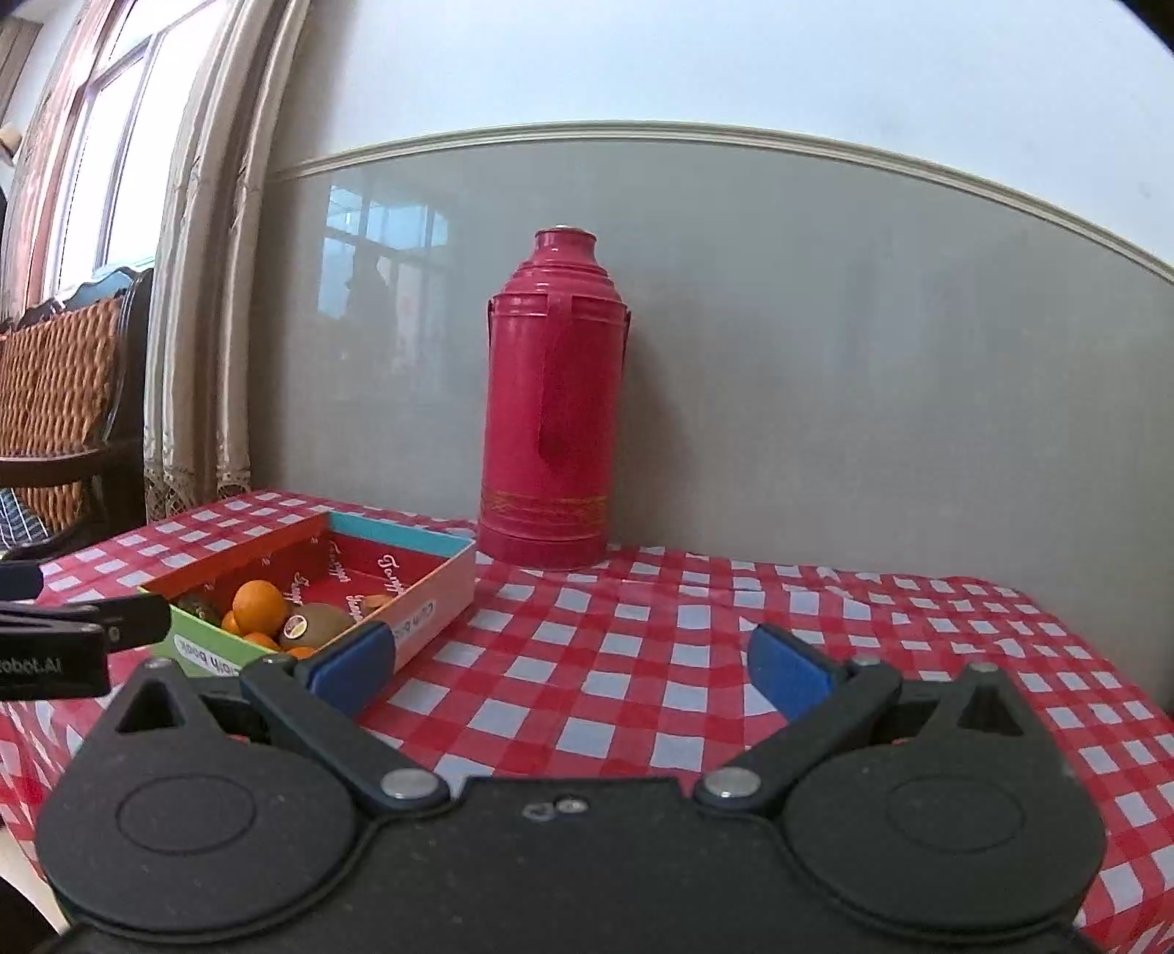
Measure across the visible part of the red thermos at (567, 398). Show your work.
Real size ≈ 13.7 cm
Edges: (487, 391), (617, 403)
Size in pixels = √((617 − 487)² + (403 − 391)²) = 131 px
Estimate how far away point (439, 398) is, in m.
0.718
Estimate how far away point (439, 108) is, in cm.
64.9
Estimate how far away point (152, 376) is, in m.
0.658
